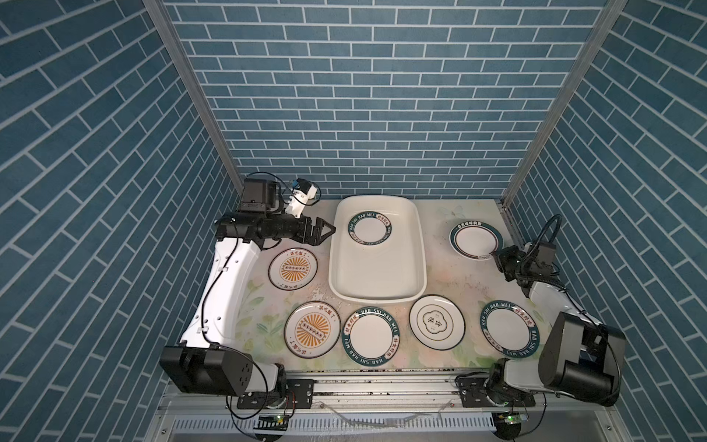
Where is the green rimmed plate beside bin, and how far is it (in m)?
(369, 228), 1.122 m
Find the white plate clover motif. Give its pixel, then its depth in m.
(436, 322), 0.881 m
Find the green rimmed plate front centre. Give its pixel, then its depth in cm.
(370, 336), 84.8 cm
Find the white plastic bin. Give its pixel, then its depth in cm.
(377, 256), 104.4 cm
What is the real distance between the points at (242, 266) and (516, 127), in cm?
103.2
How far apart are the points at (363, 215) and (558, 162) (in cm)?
73.7
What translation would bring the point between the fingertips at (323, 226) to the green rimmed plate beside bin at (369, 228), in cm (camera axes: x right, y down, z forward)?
12.7, 0.9, 39.0
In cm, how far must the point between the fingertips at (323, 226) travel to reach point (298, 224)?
10.2
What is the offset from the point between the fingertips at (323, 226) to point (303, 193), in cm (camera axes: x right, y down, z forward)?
-3.1, -7.8, -9.0
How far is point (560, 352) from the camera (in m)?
0.44
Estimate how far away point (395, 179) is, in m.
1.18
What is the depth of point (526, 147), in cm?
107.0
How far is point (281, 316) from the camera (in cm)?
89.7
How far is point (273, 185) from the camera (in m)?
0.59
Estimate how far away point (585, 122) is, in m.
0.83
